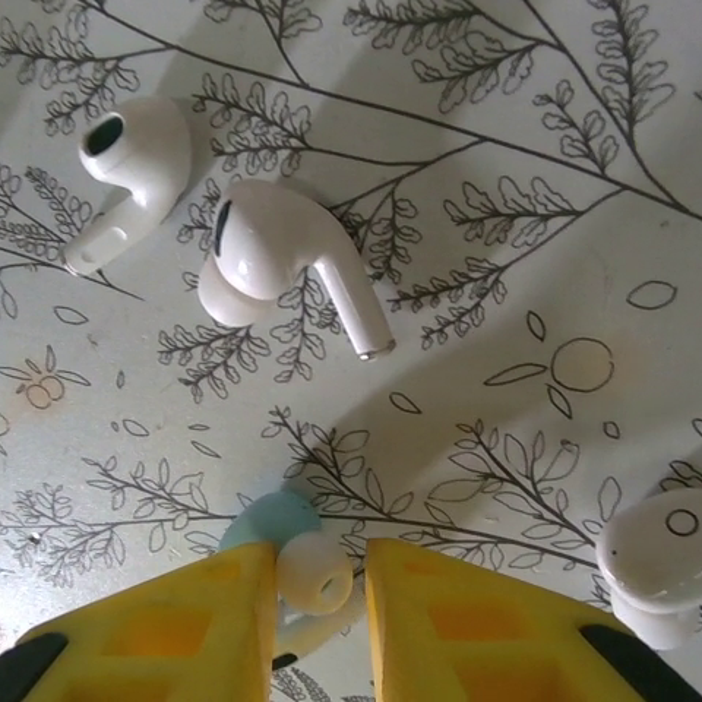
By how much, and which way, is the white earbud located at column 139, row 149 off to the side of the gripper in centimeters?

left 2.5 cm

Please estimate how far the white earbud located at column 139, row 149 lies ahead of the gripper tips along its pointing axis. Answer in centimeters.

~1.2 cm

The white earbud located at column 139, row 149: does the gripper go up or down in its camera picture to point straight at it?

up

